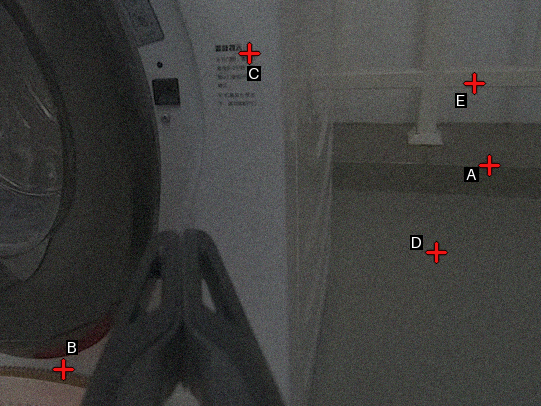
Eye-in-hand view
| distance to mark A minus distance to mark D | 0.2 m |
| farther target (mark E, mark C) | Mark E |
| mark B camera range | 0.6 m |
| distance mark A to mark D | 0.3 m |
